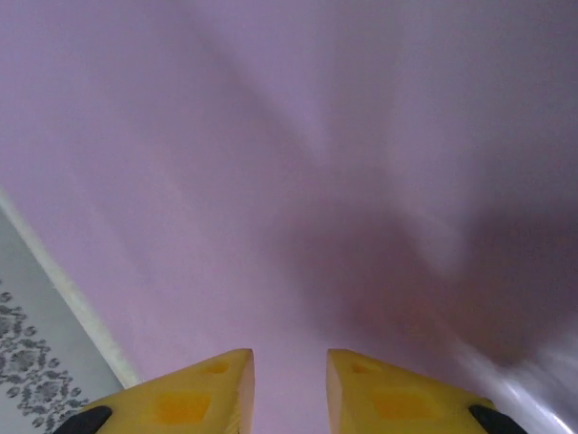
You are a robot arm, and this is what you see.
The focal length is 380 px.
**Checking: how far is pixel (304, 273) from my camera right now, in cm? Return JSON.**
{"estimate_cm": 14.5}

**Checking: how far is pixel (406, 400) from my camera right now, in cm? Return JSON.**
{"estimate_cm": 7.0}

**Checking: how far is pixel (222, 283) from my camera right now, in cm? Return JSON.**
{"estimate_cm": 18.9}

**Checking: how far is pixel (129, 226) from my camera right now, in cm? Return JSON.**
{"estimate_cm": 22.7}

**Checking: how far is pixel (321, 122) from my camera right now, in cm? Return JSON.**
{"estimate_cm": 10.7}

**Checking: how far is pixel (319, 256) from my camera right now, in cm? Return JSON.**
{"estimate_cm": 13.5}

